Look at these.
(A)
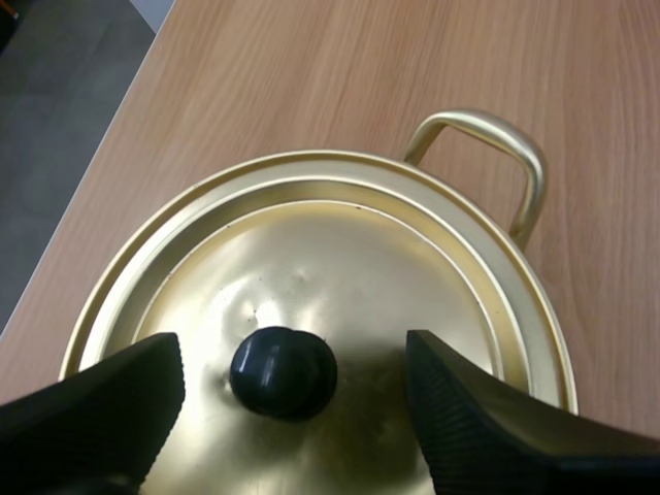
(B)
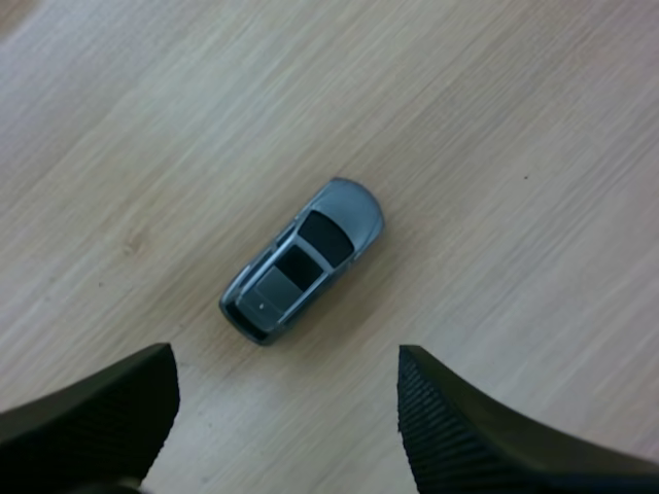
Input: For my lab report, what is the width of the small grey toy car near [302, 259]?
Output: Around 24 mm, I'd say.
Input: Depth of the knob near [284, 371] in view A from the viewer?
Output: Roughly 106 mm from the viewpoint.
